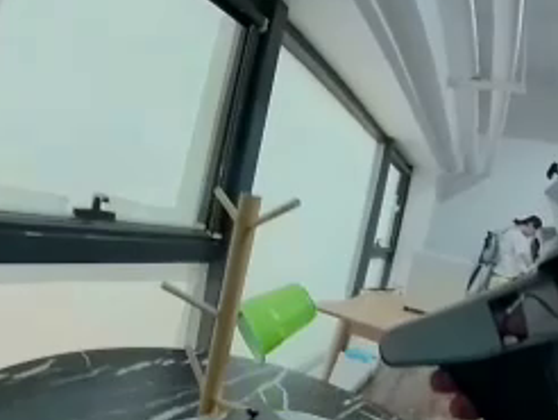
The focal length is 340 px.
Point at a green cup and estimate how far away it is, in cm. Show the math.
Position in the image: (277, 316)
Opposite edges: (240, 335), (311, 300)
Size in the image = √((311 − 240)² + (335 − 300)²) = 79 px
Actual size ≈ 8.5 cm
Depth = focal length × actual size / size in the image = 340 × 8.5 / 79 = 36.6 cm
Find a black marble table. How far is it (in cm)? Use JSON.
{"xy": [14, 405], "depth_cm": 39.6}
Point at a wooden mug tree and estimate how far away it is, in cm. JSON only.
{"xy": [227, 307], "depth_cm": 32.9}
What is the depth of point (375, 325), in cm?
114.9
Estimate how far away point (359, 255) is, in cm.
262.3
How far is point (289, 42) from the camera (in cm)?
128.3
